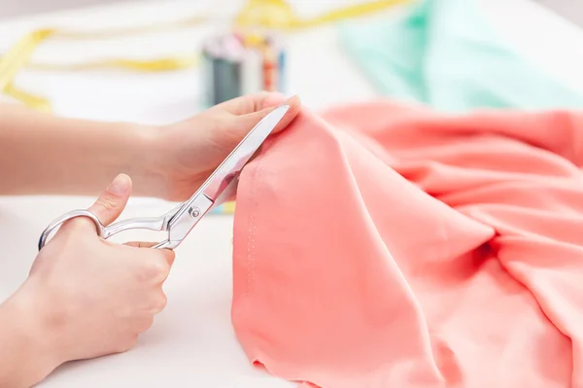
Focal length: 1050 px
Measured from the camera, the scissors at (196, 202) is 0.747 m away.
